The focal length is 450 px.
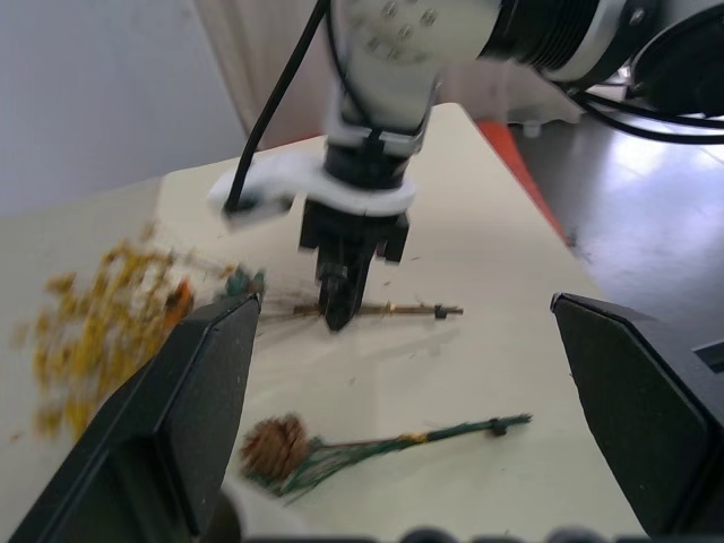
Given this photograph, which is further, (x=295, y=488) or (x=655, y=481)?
(x=295, y=488)

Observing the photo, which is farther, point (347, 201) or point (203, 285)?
point (203, 285)

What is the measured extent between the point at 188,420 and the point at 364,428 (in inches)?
9.66

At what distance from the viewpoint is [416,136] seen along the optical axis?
0.810 ft

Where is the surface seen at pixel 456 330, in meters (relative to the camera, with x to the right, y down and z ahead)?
(0.071, 0.044, 0.340)

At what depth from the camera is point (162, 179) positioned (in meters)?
0.60

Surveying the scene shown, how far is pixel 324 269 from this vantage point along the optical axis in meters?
0.30

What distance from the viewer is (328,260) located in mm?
300

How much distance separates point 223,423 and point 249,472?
0.22 metres

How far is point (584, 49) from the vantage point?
21.0cm

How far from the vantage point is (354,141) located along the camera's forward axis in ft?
0.80

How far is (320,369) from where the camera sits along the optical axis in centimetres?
33.6

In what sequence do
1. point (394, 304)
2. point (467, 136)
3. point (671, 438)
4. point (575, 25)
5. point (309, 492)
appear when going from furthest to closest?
point (467, 136) > point (394, 304) > point (309, 492) > point (575, 25) > point (671, 438)

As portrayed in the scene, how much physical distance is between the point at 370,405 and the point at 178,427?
0.26 m

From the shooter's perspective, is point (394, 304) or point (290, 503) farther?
point (394, 304)

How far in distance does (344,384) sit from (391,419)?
0.04 meters

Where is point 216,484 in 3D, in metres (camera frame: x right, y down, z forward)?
(-0.025, 0.036, 0.075)

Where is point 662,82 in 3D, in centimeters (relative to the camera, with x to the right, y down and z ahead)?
(14.4, -9.2, 21.3)

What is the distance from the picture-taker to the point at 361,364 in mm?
333

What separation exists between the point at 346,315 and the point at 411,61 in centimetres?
18.7

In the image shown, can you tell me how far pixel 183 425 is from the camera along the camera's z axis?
6.4 cm

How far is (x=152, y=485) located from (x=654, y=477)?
0.07m

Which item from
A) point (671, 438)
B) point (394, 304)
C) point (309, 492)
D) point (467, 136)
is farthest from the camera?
point (467, 136)
